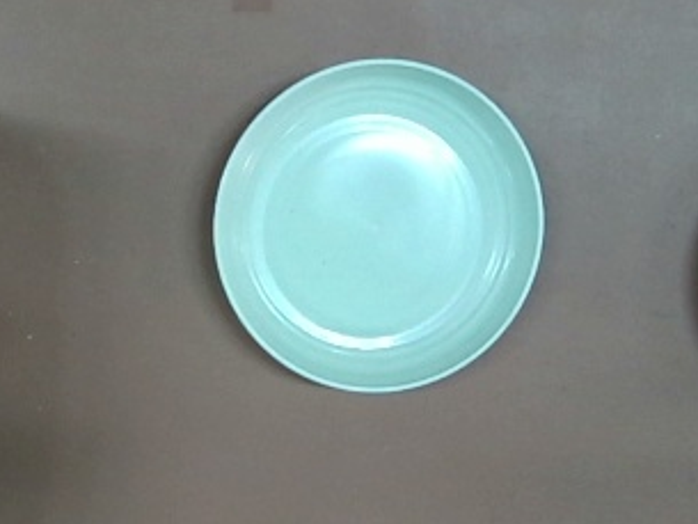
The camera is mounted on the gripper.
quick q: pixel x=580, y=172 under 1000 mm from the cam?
yep
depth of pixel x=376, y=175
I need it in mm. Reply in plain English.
It's 547 mm away.
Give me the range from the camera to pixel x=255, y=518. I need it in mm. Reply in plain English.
563 mm from the camera.
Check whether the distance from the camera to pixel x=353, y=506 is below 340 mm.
nope
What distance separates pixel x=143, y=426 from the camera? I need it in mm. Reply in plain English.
It's about 544 mm away.
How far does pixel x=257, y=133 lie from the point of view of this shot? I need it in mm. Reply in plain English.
Roughly 519 mm from the viewpoint.
